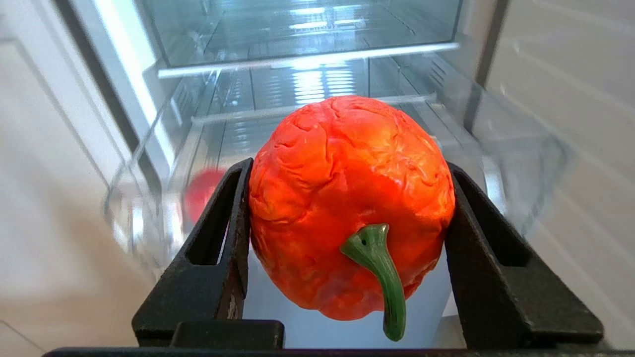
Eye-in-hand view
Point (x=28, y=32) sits 43.8 centimeters from the camera.
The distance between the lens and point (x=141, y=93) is 49.9 centimeters.
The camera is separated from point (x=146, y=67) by 47.8 centimeters.
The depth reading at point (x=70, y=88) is 49.2 centimeters.
